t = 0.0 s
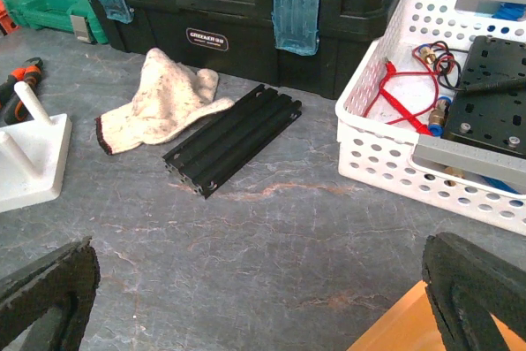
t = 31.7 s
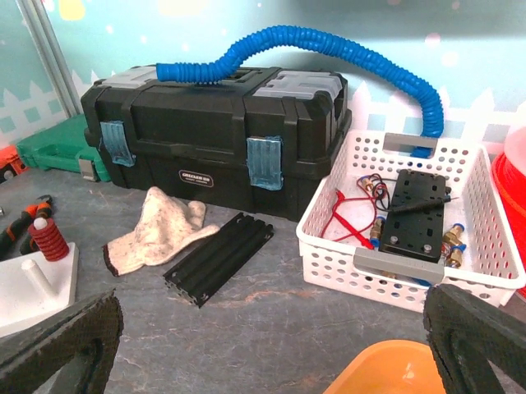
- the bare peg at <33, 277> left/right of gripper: left
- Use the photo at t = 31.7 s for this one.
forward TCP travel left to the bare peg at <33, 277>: 18.6 centimeters
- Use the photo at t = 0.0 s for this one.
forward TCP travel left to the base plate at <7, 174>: 21.2 centimeters
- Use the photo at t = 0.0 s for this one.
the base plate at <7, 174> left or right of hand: left
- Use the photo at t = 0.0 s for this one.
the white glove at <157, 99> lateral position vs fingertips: 10.4 centimeters left
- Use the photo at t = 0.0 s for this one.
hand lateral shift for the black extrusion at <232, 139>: 2.0 centimeters left
